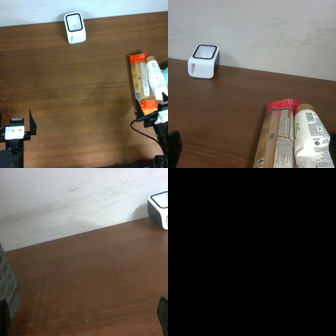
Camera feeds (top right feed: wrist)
Operator: Is 4.2 in more than the distance from the fingertips to the tube at (x=311, y=137)?
(a) No
(b) Yes
Robot: a
Operator: how much do we shift the wrist sideways to center the fingers on the tan packet at (x=277, y=139)
(a) right 1.5 in
(b) left 1.5 in
Robot: a
Operator: As viewed from the wrist camera, by how much is the tan packet at (x=277, y=139) above or below the gripper's line?
(a) up 4.8 in
(b) down 4.8 in
Robot: b
Operator: Along the gripper's forward direction, how far do the fingertips have left to the tan packet at (x=277, y=139)?
(a) 2.1 in
(b) 1.4 in
(c) 3.2 in
(d) 4.8 in
Robot: d
